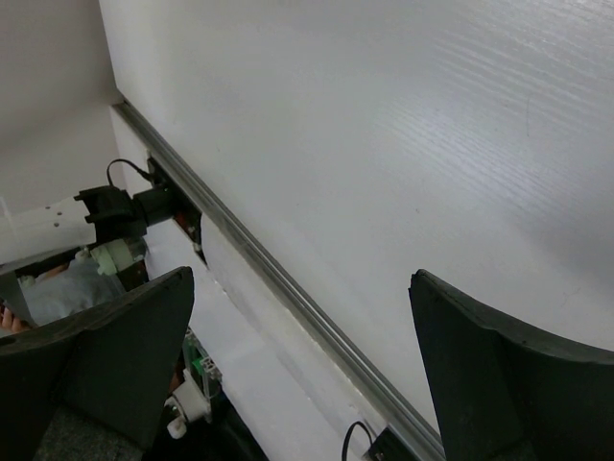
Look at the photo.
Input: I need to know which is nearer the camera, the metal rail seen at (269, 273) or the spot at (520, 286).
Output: The spot at (520, 286)
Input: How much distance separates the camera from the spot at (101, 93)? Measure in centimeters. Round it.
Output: 77 cm
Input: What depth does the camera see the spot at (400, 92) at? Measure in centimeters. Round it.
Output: 25 cm
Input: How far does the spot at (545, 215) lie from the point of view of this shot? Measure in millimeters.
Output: 208 mm
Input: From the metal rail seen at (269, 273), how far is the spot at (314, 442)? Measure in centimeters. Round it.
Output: 32 cm
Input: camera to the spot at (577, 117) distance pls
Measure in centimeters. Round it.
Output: 18 cm
